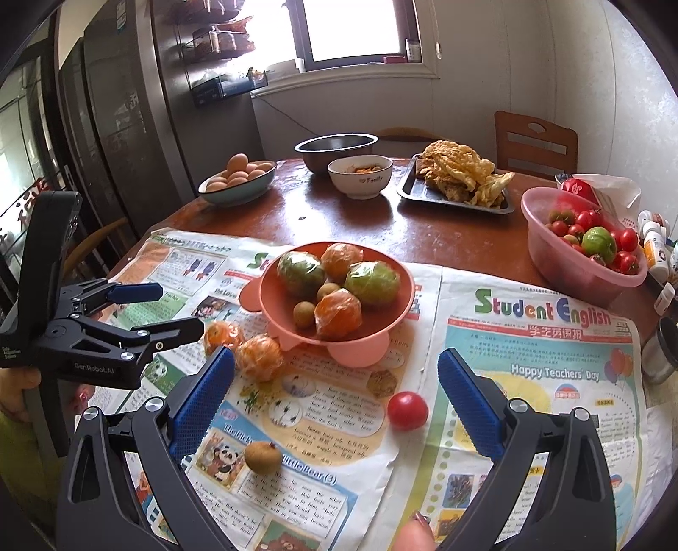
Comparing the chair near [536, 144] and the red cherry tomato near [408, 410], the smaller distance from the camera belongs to the red cherry tomato.
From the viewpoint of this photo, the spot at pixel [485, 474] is 12.0 centimetres away.
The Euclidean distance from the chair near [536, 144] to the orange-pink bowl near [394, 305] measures 111.3 centimetres.
